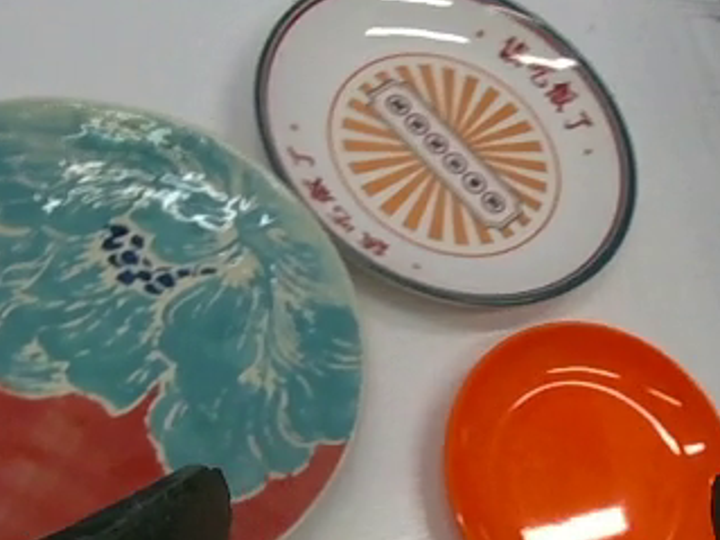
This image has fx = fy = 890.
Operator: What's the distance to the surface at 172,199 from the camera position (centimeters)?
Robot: 40
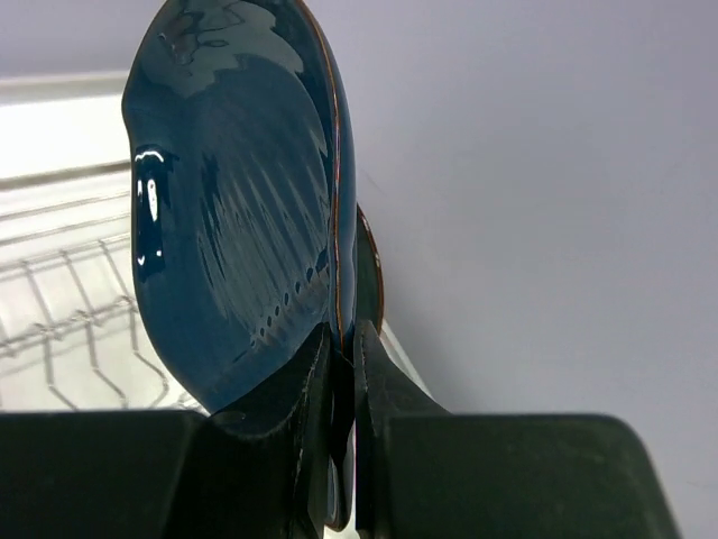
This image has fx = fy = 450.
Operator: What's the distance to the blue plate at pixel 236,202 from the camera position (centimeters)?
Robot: 18
